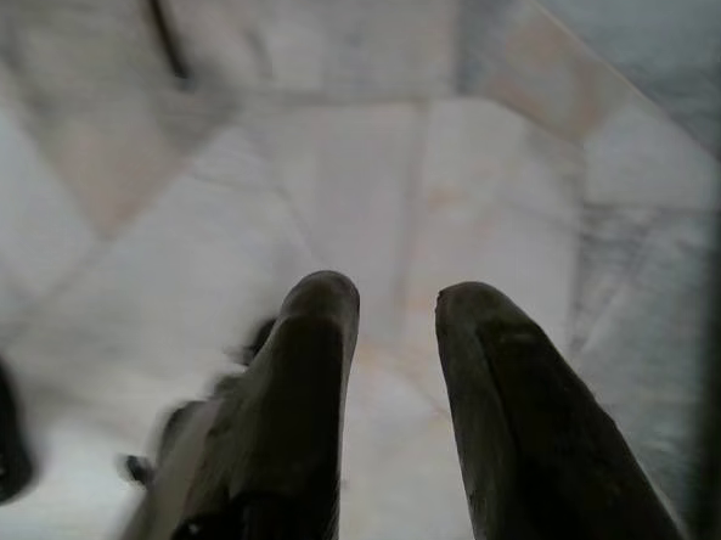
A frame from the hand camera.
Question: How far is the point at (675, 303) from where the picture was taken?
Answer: 31.5 in.

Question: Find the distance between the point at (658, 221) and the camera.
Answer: It's roughly 30.8 in from the lens.

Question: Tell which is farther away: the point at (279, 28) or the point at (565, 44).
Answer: The point at (565, 44) is further away.

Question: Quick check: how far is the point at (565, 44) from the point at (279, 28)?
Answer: Looks like 16.5 in.

